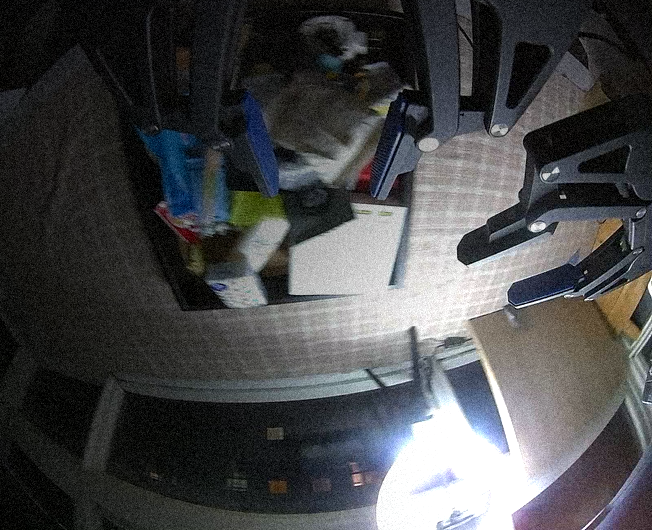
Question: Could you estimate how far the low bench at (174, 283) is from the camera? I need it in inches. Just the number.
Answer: 11.3

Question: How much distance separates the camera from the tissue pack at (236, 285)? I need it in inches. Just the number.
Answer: 10.4

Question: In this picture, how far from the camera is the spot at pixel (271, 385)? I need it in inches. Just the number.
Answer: 20.0

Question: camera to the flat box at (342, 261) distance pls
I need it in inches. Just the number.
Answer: 11.1

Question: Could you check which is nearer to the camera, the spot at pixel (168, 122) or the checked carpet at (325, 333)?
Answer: spot at pixel (168, 122)

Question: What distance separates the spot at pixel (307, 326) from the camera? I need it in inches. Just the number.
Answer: 16.5

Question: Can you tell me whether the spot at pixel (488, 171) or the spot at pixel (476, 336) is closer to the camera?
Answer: spot at pixel (488, 171)

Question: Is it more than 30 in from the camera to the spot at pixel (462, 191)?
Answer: Nope

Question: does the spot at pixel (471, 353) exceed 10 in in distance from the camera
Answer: Yep

